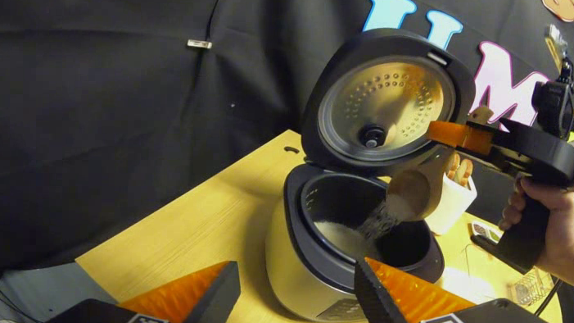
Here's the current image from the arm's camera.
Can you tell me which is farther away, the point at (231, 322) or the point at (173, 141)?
point at (173, 141)
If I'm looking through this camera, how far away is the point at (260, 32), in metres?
0.811
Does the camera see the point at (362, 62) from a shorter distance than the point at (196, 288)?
nope
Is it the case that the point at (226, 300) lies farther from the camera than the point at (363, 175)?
nope
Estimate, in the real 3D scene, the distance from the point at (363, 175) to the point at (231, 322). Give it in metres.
0.323
